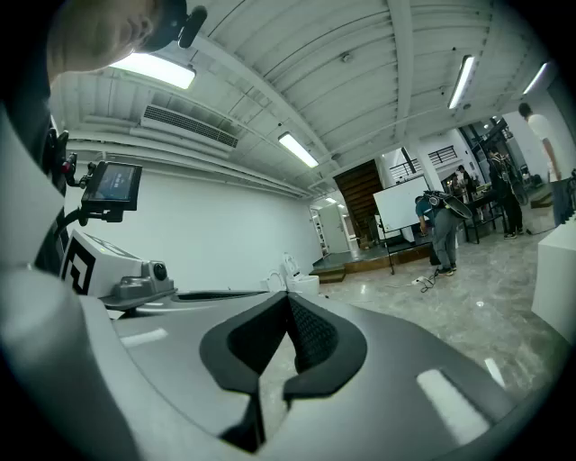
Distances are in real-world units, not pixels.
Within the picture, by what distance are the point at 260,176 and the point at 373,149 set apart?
285.0cm

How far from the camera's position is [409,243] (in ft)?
8.65

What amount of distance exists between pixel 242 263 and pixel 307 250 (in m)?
2.29

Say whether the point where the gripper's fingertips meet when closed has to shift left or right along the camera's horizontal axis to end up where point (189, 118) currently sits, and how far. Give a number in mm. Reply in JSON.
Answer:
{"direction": "left", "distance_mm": 1082}

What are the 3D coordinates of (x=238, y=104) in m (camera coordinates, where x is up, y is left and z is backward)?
(1.437, 0.605, -1.264)

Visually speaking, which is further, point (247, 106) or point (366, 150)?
point (366, 150)

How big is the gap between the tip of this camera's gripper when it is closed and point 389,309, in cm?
199.6

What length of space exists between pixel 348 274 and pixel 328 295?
3.843ft

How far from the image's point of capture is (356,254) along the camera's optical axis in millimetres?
3852

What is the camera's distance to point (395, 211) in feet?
7.71

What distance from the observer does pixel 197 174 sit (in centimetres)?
181.9

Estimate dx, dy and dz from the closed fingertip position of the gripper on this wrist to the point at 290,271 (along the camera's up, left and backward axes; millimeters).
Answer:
(-879, -29, -2457)

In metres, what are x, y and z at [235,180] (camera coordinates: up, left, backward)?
(0.852, 1.055, -2.486)

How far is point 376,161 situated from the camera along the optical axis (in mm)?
3281

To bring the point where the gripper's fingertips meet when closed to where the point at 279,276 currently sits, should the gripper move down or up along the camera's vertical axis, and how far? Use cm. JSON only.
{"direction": "down", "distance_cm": 80.4}

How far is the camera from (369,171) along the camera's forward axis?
346.1cm

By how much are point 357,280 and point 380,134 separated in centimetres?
325.2

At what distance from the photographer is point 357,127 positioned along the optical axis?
207.1cm

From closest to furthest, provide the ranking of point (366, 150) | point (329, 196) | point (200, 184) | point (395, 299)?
point (395, 299)
point (200, 184)
point (366, 150)
point (329, 196)

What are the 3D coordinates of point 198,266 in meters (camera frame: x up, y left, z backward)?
(-0.569, 1.198, -1.549)

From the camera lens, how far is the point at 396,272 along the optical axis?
86.78 inches

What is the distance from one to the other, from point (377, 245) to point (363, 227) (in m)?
1.03

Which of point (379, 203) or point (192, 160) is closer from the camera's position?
point (192, 160)

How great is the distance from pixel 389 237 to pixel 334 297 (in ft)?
8.31

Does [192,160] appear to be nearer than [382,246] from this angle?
Yes

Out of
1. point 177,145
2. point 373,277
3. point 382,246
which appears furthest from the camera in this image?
point 382,246

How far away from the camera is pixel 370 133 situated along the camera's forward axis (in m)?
1.97
